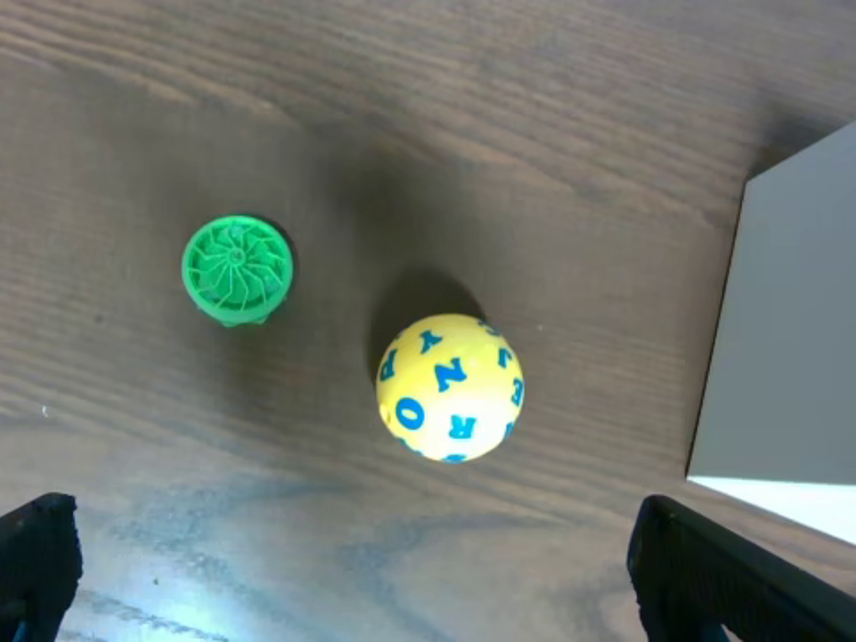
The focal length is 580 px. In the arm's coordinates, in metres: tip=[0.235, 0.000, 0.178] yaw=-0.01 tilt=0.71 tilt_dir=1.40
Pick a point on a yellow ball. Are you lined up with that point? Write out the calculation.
Yellow ball: pixel (452, 382)
Where the gripper would land, going straight down: (290, 486)
Offset right in the picture ≈ 0.061 m
Offset up in the picture ≈ 0.044 m
Picture right, in the arm's axes = (cos(yaw), sin(yaw)) = (cos(-0.01), sin(-0.01)) = (1.000, -0.010)
Picture up, in the arm's axes = (-sin(yaw), cos(yaw)) = (0.010, 1.000)
Move = offset right × picture right + offset up × picture up = 0.061 × (1.000, -0.010) + 0.044 × (0.010, 1.000) = (0.061, 0.043) m
Goal = tip + move = (0.235, 0.000) + (0.061, 0.043) = (0.296, 0.043) m
Distance to move = √(0.061² + 0.043²) = 0.075 m
Lined up (within 0.02 m)? 0.075 ≥ 0.02, so no
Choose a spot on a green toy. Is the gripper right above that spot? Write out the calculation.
Green toy: pixel (238, 268)
Where the gripper would land, going straight down: (290, 486)
Offset right in the picture ≈ -0.029 m
Offset up in the picture ≈ 0.100 m
Picture right, in the arm's axes = (cos(yaw), sin(yaw)) = (cos(-0.01), sin(-0.01)) = (1.000, -0.010)
Picture up, in the arm's axes = (-sin(yaw), cos(yaw)) = (0.010, 1.000)
Move = offset right × picture right + offset up × picture up = -0.029 × (1.000, -0.010) + 0.100 × (0.010, 1.000) = (-0.028, 0.100) m
Goal = tip + move = (0.235, 0.000) + (-0.028, 0.100) = (0.207, 0.100) m
Distance to move = √((-0.028)² + 0.100²) = 0.104 m
Lined up (within 0.02 m)? 0.104 ≥ 0.02, so no
